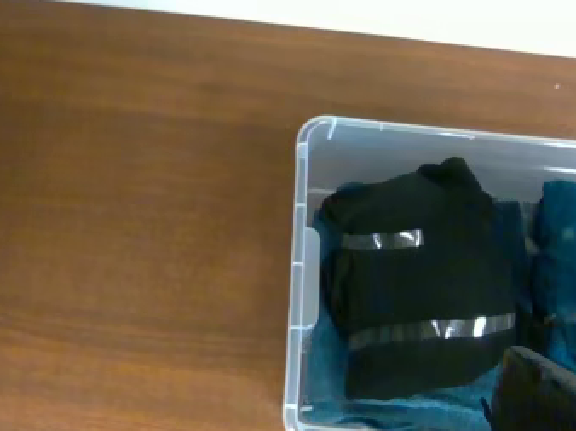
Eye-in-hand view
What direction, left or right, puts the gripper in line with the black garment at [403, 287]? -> It's right for the black garment at [403, 287].
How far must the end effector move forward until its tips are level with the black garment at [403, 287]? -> About 0.299 m.
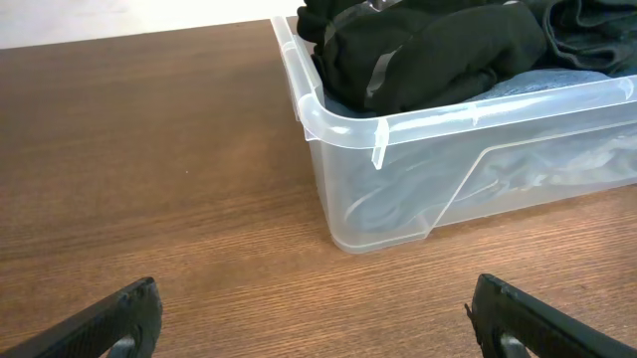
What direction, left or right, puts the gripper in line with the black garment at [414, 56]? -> It's right for the black garment at [414, 56].
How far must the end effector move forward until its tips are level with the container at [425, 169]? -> About 0.092 m.
